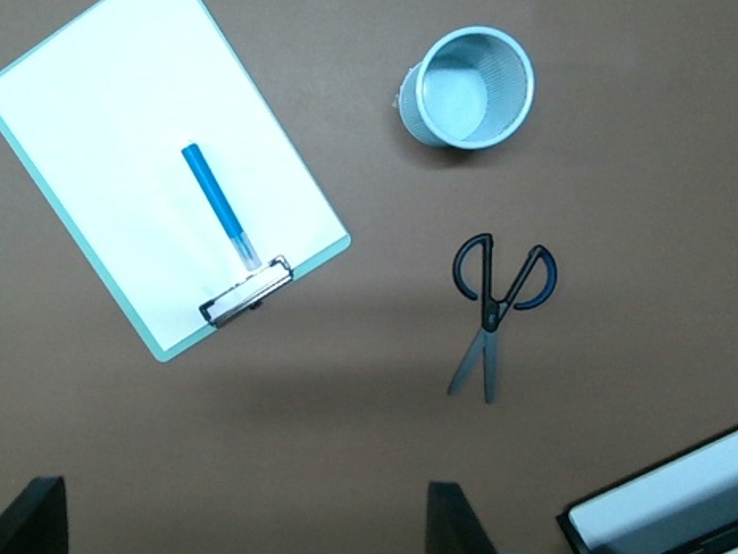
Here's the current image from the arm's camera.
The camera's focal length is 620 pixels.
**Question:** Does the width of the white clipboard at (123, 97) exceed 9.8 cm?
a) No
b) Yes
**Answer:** b)

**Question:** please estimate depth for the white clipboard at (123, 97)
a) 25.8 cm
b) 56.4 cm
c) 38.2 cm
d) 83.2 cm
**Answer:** b)

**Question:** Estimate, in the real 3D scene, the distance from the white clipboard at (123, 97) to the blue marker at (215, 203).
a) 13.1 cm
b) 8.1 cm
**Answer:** a)

